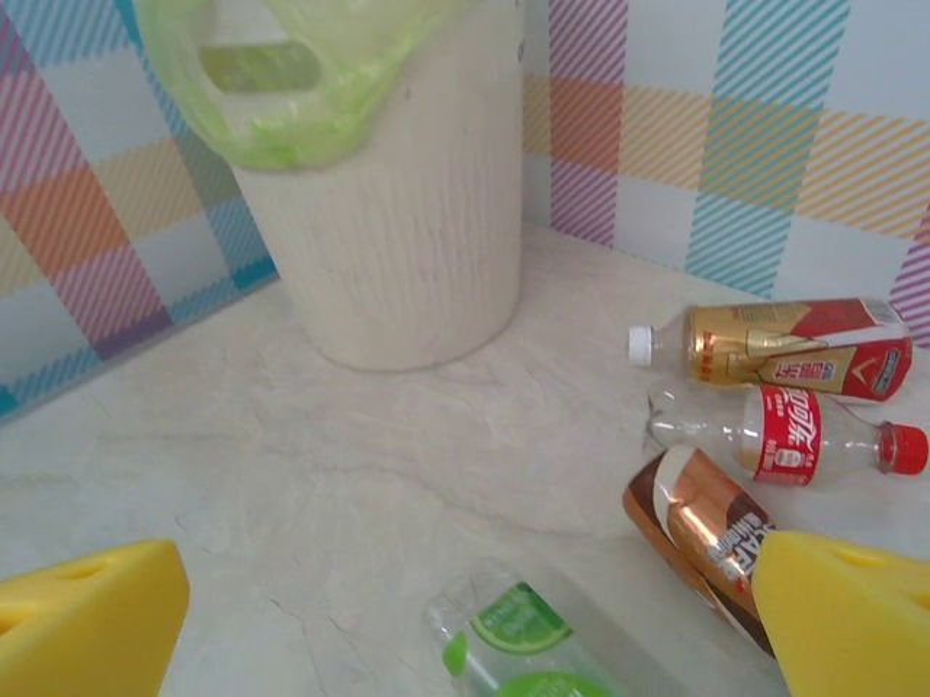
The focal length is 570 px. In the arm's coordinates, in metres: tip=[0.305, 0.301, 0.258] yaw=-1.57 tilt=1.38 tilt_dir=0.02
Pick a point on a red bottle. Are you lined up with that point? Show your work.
Red bottle: pixel (792, 433)
Where the gripper would land if lowered straight down: below the picture
Offset right in the picture ≈ 0.179 m
Offset up in the picture ≈ 0.187 m
Picture right, in the arm's axes = (cos(yaw), sin(yaw)) = (cos(-1.57), sin(-1.57)) = (0.001, -1.000)
Picture up, in the arm's axes = (-sin(yaw), cos(yaw)) = (1.000, 0.001)
Move = offset right * picture right + offset up * picture up = 0.179 * (0.001, -1.000) + 0.187 * (1.000, 0.001) = (0.187, -0.179) m
Target = tip + move = (0.305, 0.301) + (0.187, -0.179) = (0.492, 0.122) m
Length of the move = sqrt(0.187^2 + (-0.179)^2) = 0.259 m
Lined up (within 0.02 m)? 0.259 >= 0.02, so no
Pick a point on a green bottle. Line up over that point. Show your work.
Green bottle: pixel (516, 639)
Where the gripper would land if lowered straight down: below the picture
Offset right in the picture ≈ 0.006 m
Offset up in the picture ≈ 0.077 m
Picture right, in the arm's axes = (cos(yaw), sin(yaw)) = (cos(-1.57), sin(-1.57)) = (0.001, -1.000)
Picture up, in the arm's axes = (-sin(yaw), cos(yaw)) = (1.000, 0.001)
Move = offset right * picture right + offset up * picture up = 0.006 * (0.001, -1.000) + 0.077 * (1.000, 0.001) = (0.077, -0.006) m
Target = tip + move = (0.305, 0.301) + (0.077, -0.006) = (0.382, 0.295) m
Length of the move = sqrt(0.077^2 + (-0.006)^2) = 0.077 m
Already lined up (within 0.02 m)? 0.077 >= 0.02, so no
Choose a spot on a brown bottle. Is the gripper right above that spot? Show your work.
Brown bottle: pixel (712, 539)
Where the gripper would land if lowered straight down: below the picture
Offset right in the picture ≈ 0.110 m
Offset up in the picture ≈ 0.122 m
Picture right, in the arm's axes = (cos(yaw), sin(yaw)) = (cos(-1.57), sin(-1.57)) = (0.001, -1.000)
Picture up, in the arm's axes = (-sin(yaw), cos(yaw)) = (1.000, 0.001)
Move = offset right * picture right + offset up * picture up = 0.110 * (0.001, -1.000) + 0.122 * (1.000, 0.001) = (0.122, -0.110) m
Target = tip + move = (0.305, 0.301) + (0.122, -0.110) = (0.427, 0.191) m
Length of the move = sqrt(0.122^2 + (-0.110)^2) = 0.164 m
Lined up (within 0.02 m)? 0.164 >= 0.02, so no
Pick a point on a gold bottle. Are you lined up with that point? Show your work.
Gold bottle: pixel (785, 350)
Where the gripper would land if lowered straight down: below the picture
Offset right in the picture ≈ 0.207 m
Offset up in the picture ≈ 0.261 m
Picture right, in the arm's axes = (cos(yaw), sin(yaw)) = (cos(-1.57), sin(-1.57)) = (0.001, -1.000)
Picture up, in the arm's axes = (-sin(yaw), cos(yaw)) = (1.000, 0.001)
Move = offset right * picture right + offset up * picture up = 0.207 * (0.001, -1.000) + 0.261 * (1.000, 0.001) = (0.261, -0.207) m
Target = tip + move = (0.305, 0.301) + (0.261, -0.207) = (0.566, 0.094) m
Length of the move = sqrt(0.261^2 + (-0.207)^2) = 0.333 m
Lined up (within 0.02 m)? 0.333 >= 0.02, so no
